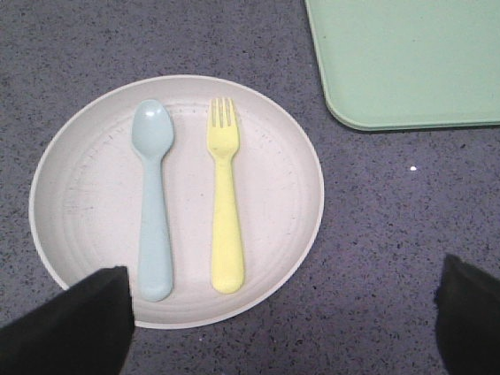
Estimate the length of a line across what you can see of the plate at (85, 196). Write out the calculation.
Real size ≈ 19.7 cm
Edges: (54, 137), (302, 261)
Size in pixels = √((302 − 54)² + (261 − 137)²) = 277 px
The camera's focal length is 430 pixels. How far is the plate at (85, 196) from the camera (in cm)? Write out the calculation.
Distance = focal length × real size ÷ size in pixels = 430 × 19.7 ÷ 277 = 30.6 cm
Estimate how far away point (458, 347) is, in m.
0.091
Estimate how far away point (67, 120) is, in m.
0.355
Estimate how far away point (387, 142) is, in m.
0.373
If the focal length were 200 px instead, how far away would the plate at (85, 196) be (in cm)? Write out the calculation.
Distance = focal length × real size ÷ size in pixels = 200 × 19.7 ÷ 277 = 14.2 cm
